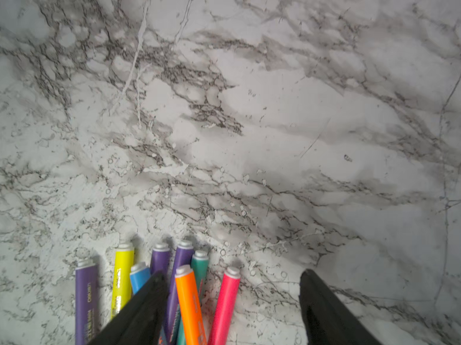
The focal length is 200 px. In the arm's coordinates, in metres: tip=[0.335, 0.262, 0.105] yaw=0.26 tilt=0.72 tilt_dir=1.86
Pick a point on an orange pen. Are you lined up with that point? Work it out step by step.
Orange pen: pixel (190, 306)
Spot straight below the gripper: (239, 255)
Gap right in the picture ≈ -0.039 m
Gap up in the picture ≈ -0.033 m
Picture right, in the arm's axes = (cos(yaw), sin(yaw)) = (cos(0.26), sin(0.26)) = (0.966, 0.257)
Picture up, in the arm's axes = (-sin(yaw), cos(yaw)) = (-0.257, 0.966)
Move = gap right × picture right + gap up × picture up = -0.039 × (0.966, 0.257) + (-0.033) × (-0.257, 0.966) = (-0.029, -0.042) m
Target = tip + move = (0.335, 0.262) + (-0.029, -0.042) = (0.306, 0.220) m
Length of the move = √((-0.029)² + (-0.042)²) = 0.051 m
Lined up (within 0.02 m)? 0.051 ≥ 0.02, so no
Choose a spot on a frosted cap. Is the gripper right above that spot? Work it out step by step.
Frosted cap: pixel (184, 270)
Spot straight below the gripper: (239, 255)
Gap right in the picture ≈ -0.045 m
Gap up in the picture ≈ -0.008 m
Picture right, in the arm's axes = (cos(yaw), sin(yaw)) = (cos(0.26), sin(0.26)) = (0.966, 0.257)
Picture up, in the arm's axes = (-sin(yaw), cos(yaw)) = (-0.257, 0.966)
Move = gap right × picture right + gap up × picture up = -0.045 × (0.966, 0.257) + (-0.008) × (-0.257, 0.966) = (-0.041, -0.019) m
Target = tip + move = (0.335, 0.262) + (-0.041, -0.019) = (0.294, 0.243) m
Length of the move = √((-0.041)² + (-0.019)²) = 0.045 m
Lined up (within 0.02 m)? 0.045 ≥ 0.02, so no
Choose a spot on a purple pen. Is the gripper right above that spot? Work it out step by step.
Purple pen: pixel (184, 253)
Spot straight below the gripper: (239, 255)
Gap right in the picture ≈ -0.050 m
Gap up in the picture ≈ 0.003 m
Picture right, in the arm's axes = (cos(yaw), sin(yaw)) = (cos(0.26), sin(0.26)) = (0.966, 0.257)
Picture up, in the arm's axes = (-sin(yaw), cos(yaw)) = (-0.257, 0.966)
Move = gap right × picture right + gap up × picture up = -0.050 × (0.966, 0.257) + 0.003 × (-0.257, 0.966) = (-0.049, -0.010) m
Target = tip + move = (0.335, 0.262) + (-0.049, -0.010) = (0.286, 0.252) m
Length of the move = √((-0.049)² + (-0.010)²) = 0.050 m
Lined up (within 0.02 m)? 0.050 ≥ 0.02, so no
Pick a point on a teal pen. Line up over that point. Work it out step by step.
Teal pen: pixel (199, 260)
Spot straight below the gripper: (239, 255)
Gap right in the picture ≈ -0.035 m
Gap up in the picture ≈ -0.002 m
Picture right, in the arm's axes = (cos(yaw), sin(yaw)) = (cos(0.26), sin(0.26)) = (0.966, 0.257)
Picture up, in the arm's axes = (-sin(yaw), cos(yaw)) = (-0.257, 0.966)
Move = gap right × picture right + gap up × picture up = -0.035 × (0.966, 0.257) + (-0.002) × (-0.257, 0.966) = (-0.033, -0.011) m
Target = tip + move = (0.335, 0.262) + (-0.033, -0.011) = (0.302, 0.251) m
Length of the move = √((-0.033)² + (-0.011)²) = 0.035 m
Lined up to begin with (within 0.02 m)? 0.035 ≥ 0.02, so no
